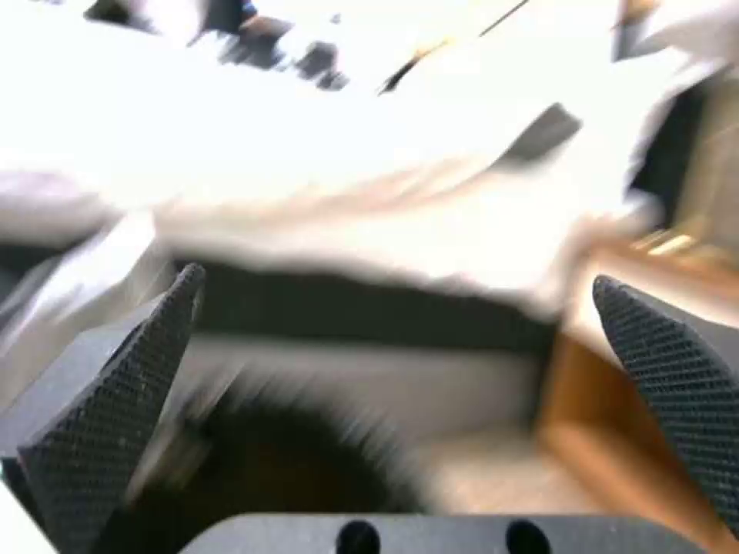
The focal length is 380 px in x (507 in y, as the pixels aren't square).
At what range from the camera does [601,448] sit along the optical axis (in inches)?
35.92

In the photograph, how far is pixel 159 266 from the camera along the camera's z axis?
60.6cm

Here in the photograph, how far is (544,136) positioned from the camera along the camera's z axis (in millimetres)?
909

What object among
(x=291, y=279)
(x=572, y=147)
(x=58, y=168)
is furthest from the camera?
(x=572, y=147)

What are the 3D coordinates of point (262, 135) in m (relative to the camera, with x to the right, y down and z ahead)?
(-0.178, -0.176, 0.613)

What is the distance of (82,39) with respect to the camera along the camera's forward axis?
56.2cm

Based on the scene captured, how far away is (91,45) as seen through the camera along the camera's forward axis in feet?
1.859

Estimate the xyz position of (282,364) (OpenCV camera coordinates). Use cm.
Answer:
(-17.1, 12.7, 73.3)

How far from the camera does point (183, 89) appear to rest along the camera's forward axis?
608 millimetres

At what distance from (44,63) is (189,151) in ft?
0.667

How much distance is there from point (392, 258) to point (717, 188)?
81.3 centimetres

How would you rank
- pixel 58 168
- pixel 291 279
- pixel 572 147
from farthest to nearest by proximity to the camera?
pixel 572 147 → pixel 291 279 → pixel 58 168

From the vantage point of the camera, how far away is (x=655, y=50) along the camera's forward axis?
0.812 m

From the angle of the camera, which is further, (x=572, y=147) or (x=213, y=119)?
(x=572, y=147)

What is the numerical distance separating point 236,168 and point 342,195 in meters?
0.180

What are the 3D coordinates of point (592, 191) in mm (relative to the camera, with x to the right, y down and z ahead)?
(578, -170, 968)

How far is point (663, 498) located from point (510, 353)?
14.79 inches

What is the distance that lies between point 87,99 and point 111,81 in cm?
4.4

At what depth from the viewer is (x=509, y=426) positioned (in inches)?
40.92

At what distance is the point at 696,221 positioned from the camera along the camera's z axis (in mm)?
929

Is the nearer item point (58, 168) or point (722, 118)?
point (58, 168)

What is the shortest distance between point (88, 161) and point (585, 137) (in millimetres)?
1064

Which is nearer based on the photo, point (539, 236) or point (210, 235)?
point (210, 235)
